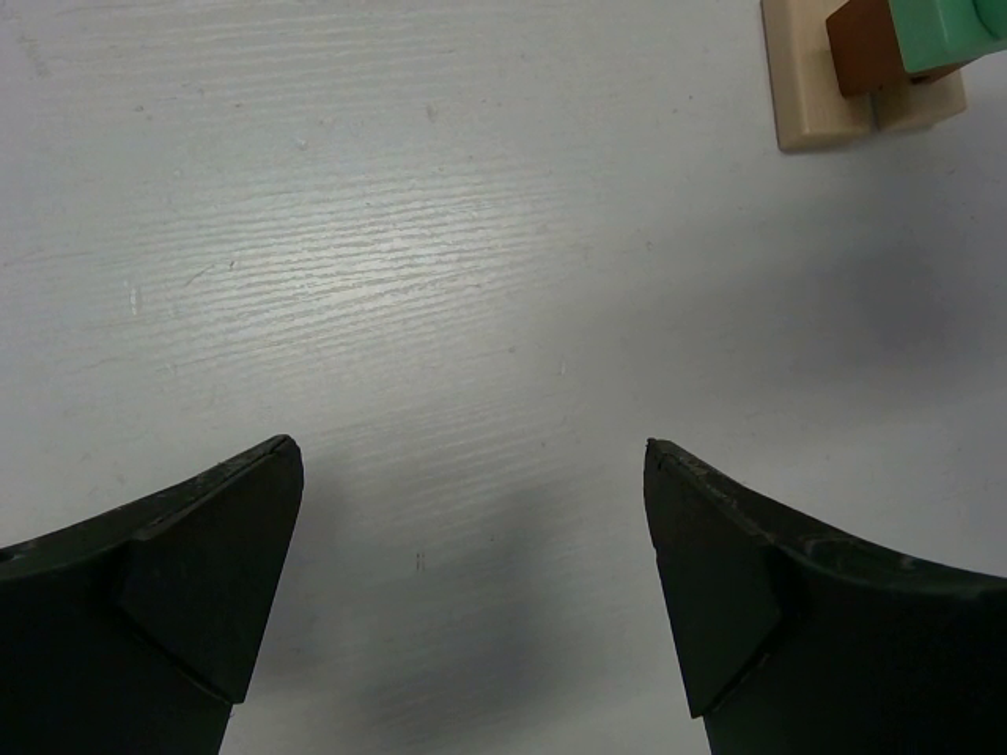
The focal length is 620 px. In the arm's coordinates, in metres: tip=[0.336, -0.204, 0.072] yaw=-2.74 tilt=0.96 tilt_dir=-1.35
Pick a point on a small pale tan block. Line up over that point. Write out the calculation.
Small pale tan block: at (910, 106)
Going straight down, the gripper lands at: (432, 442)
Error right in the picture ≈ 0.182 m
Error up in the picture ≈ 0.130 m
Picture right, in the arm's axes = (cos(yaw), sin(yaw)) = (cos(-2.74), sin(-2.74)) = (-0.920, -0.391)
Picture up, in the arm's axes = (-sin(yaw), cos(yaw)) = (0.391, -0.920)
Move = error right × picture right + error up × picture up = 0.182 × (-0.920, -0.391) + 0.130 × (0.391, -0.920) = (-0.117, -0.191) m
New position = tip + move = (0.336, -0.204) + (-0.117, -0.191) = (0.219, -0.395) m
Distance to move = √((-0.117)² + (-0.191)²) = 0.224 m
Lined up to begin with (within 0.02 m)? 0.224 ≥ 0.02, so no
